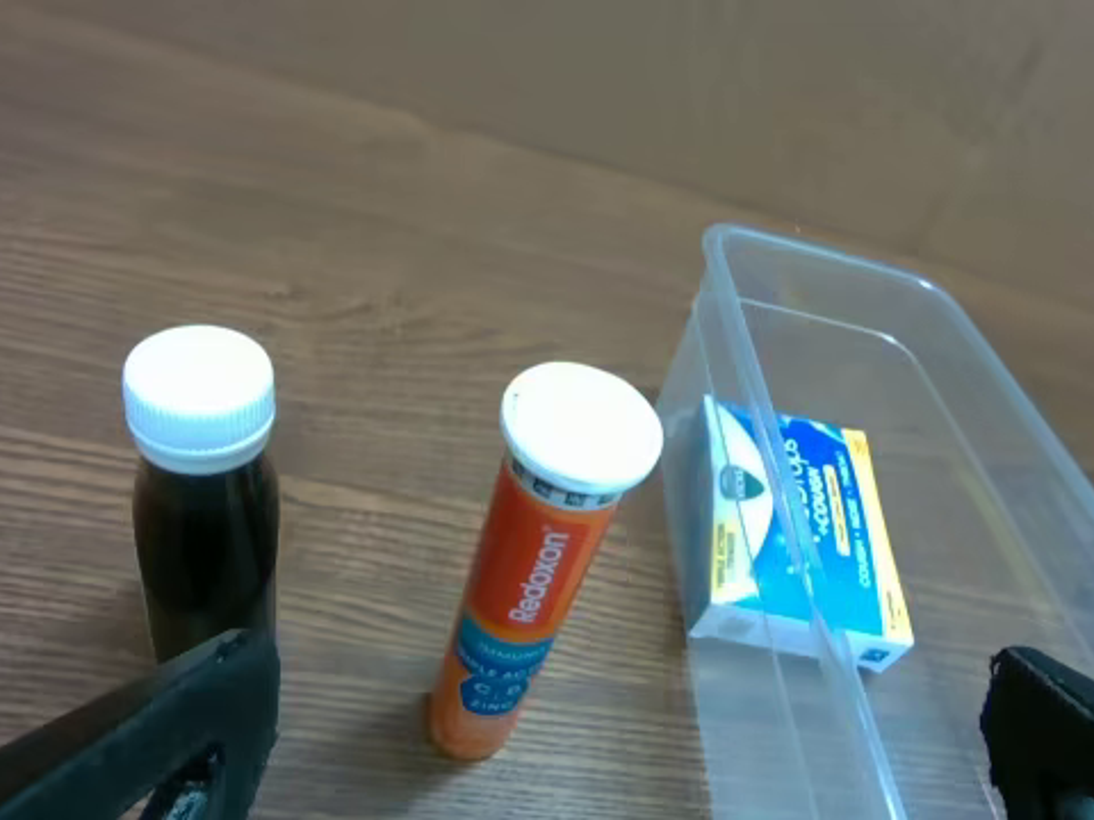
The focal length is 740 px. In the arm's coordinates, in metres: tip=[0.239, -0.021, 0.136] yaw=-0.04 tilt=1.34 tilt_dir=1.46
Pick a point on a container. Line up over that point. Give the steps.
Container: at (826, 340)
Going straight down, the gripper lands: below the image
Gap right in the image ~ 0.129 m
Gap up in the image ~ 0.254 m
Image right, in the arm's axes = (cos(yaw), sin(yaw)) = (cos(-0.04), sin(-0.04)) = (0.999, -0.040)
Image up, in the arm's axes = (-sin(yaw), cos(yaw)) = (0.040, 0.999)
Move = gap right * image right + gap up * image up = 0.129 * (0.999, -0.040) + 0.254 * (0.040, 0.999) = (0.139, 0.249) m
Target = tip + move = (0.239, -0.021) + (0.139, 0.249) = (0.378, 0.228) m
Length of the move = sqrt(0.139**2 + 0.249**2) = 0.285 m
Lined up before moving (within 0.02 m)? 0.285 >= 0.02, so no
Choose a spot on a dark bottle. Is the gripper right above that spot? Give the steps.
Dark bottle: at (199, 367)
Going straight down, the gripper lands: below the image
Gap right in the image ~ -0.085 m
Gap up in the image ~ 0.076 m
Image right, in the arm's axes = (cos(yaw), sin(yaw)) = (cos(-0.04), sin(-0.04)) = (0.999, -0.040)
Image up, in the arm's axes = (-sin(yaw), cos(yaw)) = (0.040, 0.999)
Move = gap right * image right + gap up * image up = -0.085 * (0.999, -0.040) + 0.076 * (0.040, 0.999) = (-0.082, 0.079) m
Target = tip + move = (0.239, -0.021) + (-0.082, 0.079) = (0.157, 0.058) m
Length of the move = sqrt((-0.082)**2 + 0.079**2) = 0.114 m
Lined up (within 0.02 m)? 0.114 >= 0.02, so no
